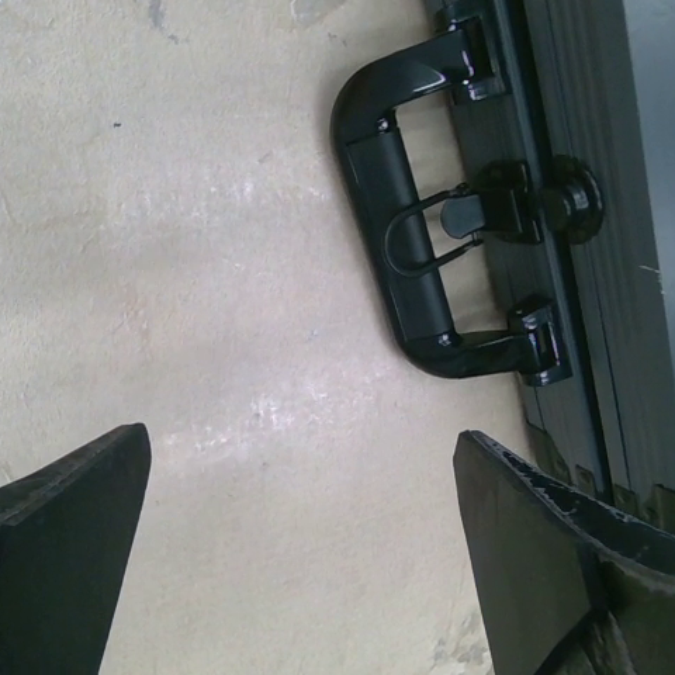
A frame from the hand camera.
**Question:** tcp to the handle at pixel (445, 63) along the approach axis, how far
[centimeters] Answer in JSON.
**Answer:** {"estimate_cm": 14.3}

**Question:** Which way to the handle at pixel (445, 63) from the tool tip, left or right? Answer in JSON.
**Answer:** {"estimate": "right"}

